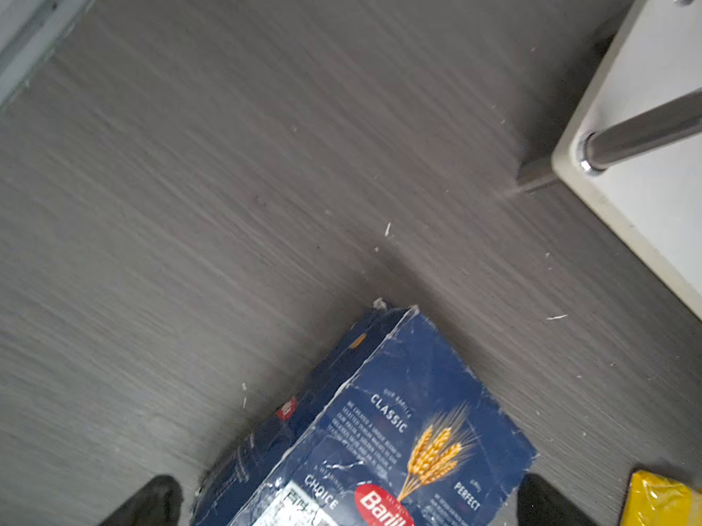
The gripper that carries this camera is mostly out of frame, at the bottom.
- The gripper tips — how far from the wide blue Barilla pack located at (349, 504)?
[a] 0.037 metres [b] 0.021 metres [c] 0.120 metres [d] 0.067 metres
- c
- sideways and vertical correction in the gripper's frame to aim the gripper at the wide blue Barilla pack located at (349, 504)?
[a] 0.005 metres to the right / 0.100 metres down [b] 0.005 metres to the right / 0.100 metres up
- a
